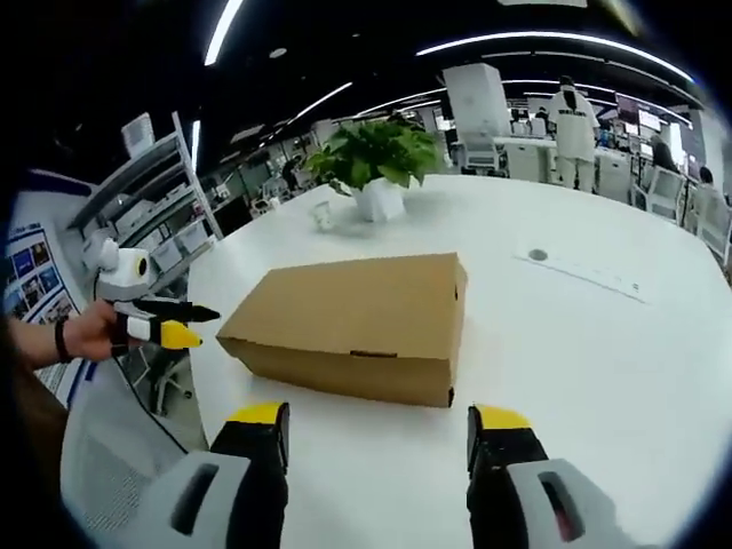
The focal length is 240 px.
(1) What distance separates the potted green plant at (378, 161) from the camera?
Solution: 21.7 inches
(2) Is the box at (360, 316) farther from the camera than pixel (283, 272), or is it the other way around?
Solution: pixel (283, 272)
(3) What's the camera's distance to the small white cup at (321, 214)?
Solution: 28.3 inches
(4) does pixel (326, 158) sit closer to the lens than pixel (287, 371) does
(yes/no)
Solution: no
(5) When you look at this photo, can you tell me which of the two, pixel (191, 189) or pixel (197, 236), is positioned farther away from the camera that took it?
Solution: pixel (197, 236)
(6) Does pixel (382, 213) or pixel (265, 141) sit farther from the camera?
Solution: pixel (265, 141)
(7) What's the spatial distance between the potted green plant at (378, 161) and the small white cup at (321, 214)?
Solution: 10.2 inches
